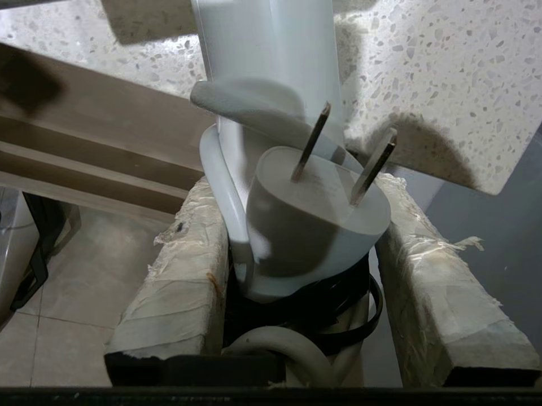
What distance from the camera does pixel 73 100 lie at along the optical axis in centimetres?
70.8

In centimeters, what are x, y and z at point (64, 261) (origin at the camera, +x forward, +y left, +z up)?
(111.5, 63.5, -17.9)

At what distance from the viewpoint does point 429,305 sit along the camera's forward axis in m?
0.083

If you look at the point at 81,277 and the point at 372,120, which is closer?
the point at 372,120

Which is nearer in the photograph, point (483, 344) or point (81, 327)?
point (483, 344)

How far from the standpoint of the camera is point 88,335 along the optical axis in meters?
1.220

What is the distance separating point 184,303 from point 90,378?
4.835ft

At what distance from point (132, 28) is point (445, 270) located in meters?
0.171

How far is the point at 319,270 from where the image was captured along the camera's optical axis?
0.344 feet

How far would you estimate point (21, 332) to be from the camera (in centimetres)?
118.3

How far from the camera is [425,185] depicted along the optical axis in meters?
0.447

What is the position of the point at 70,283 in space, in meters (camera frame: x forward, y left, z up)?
(1.144, 0.630, -0.255)

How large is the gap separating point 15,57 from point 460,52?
0.772 m

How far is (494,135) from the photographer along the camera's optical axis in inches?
8.19

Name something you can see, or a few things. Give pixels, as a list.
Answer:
- plug (314,214)
- handle (269,51)

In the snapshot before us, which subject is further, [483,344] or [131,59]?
[131,59]

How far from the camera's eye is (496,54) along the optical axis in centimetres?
19.2

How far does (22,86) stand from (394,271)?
813mm
